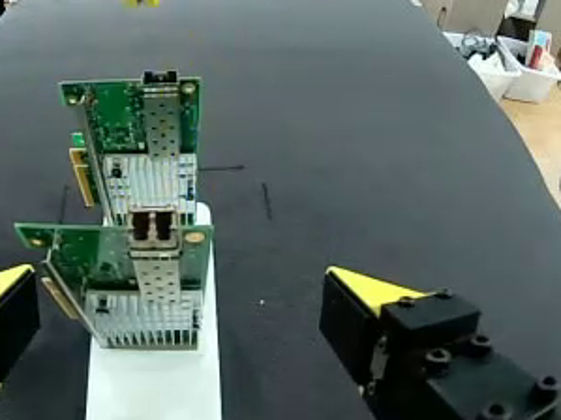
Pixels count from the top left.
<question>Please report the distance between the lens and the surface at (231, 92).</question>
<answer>~390 mm.</answer>
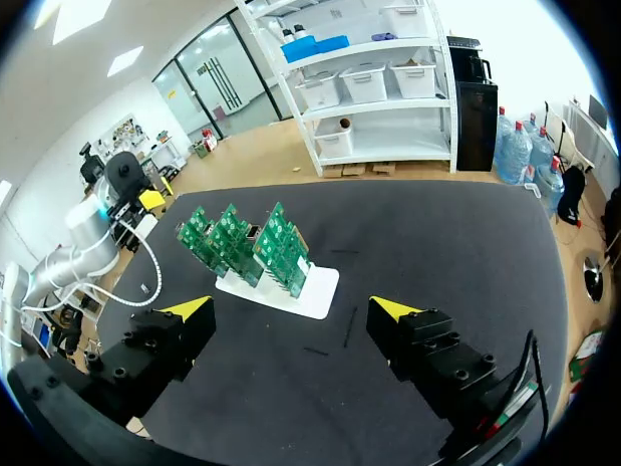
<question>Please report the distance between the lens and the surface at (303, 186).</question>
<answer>~492 mm.</answer>
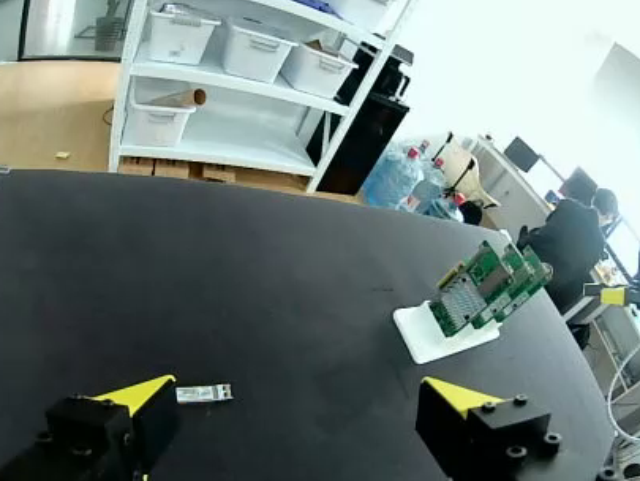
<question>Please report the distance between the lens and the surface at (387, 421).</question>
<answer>~301 mm.</answer>
